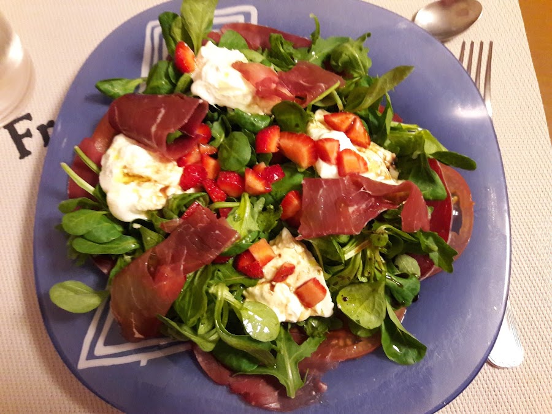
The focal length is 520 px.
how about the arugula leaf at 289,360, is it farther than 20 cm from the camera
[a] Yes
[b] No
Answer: a
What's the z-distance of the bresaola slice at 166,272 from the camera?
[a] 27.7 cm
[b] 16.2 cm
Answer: a
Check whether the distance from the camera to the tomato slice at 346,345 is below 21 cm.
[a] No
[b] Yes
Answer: a
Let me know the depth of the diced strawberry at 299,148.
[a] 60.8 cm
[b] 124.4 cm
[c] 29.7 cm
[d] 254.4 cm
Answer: c
